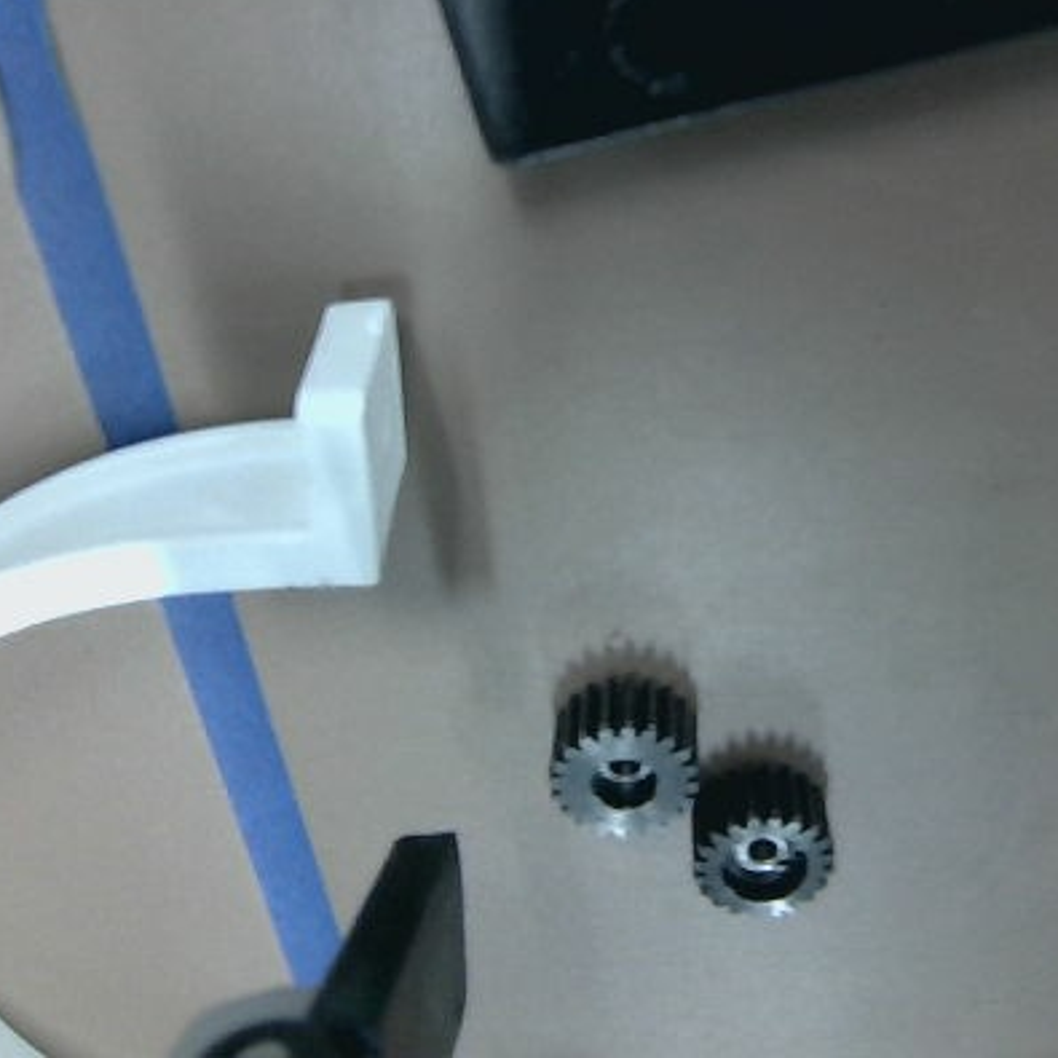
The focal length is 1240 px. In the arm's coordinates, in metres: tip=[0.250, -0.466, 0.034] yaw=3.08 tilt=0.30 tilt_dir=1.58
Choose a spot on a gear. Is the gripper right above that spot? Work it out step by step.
Gear: at (625, 764)
Where the gripper would land: (785, 724)
Offset right in the image: about -0.024 m
Offset up in the image: about -0.001 m
Image right, in the arm's axes = (cos(yaw), sin(yaw)) = (cos(3.08), sin(3.08)) = (-0.998, 0.062)
Image up, in the arm's axes = (-sin(yaw), cos(yaw)) = (-0.062, -0.998)
Move = offset right * image right + offset up * image up = -0.024 * (-0.998, 0.062) + (-0.001) * (-0.062, -0.998) = (0.024, 0.000) m
Goal = tip + move = (0.250, -0.466) + (0.024, 0.000) = (0.274, -0.466) m
Distance to move = sqrt(0.024^2 + 0.000^2) = 0.024 m
Lined up (within 0.02 m)? 0.024 >= 0.02, so no
